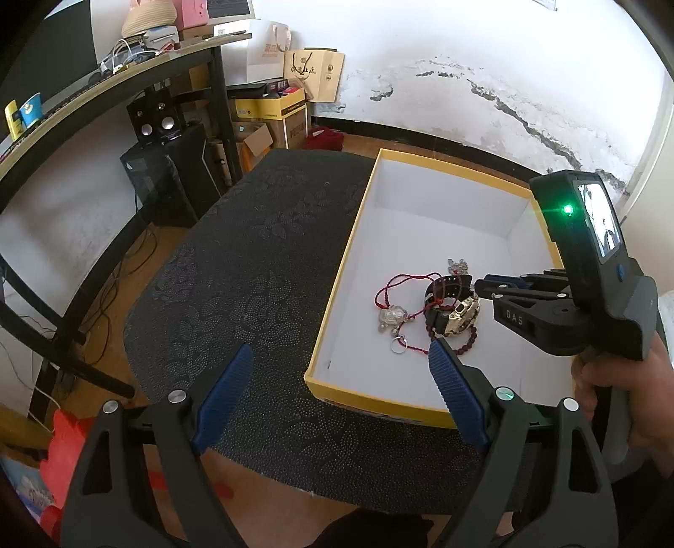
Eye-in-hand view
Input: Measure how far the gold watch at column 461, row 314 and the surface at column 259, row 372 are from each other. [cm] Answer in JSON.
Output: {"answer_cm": 22.2}
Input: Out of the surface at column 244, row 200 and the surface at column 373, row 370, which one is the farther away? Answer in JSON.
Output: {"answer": "surface at column 244, row 200"}
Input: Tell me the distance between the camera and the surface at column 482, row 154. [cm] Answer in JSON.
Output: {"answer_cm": 133.9}
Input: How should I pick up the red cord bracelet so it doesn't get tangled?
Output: Lift it gently by the cord.
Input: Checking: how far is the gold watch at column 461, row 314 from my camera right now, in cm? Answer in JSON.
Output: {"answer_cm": 24.6}
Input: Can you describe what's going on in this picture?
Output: A hand holds a black gripper device over a shallow white box with yellow edges that has a small pile of jewelry inside, on a dark patterned surface in a cluttered room.
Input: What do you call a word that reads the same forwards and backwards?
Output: A palindrome
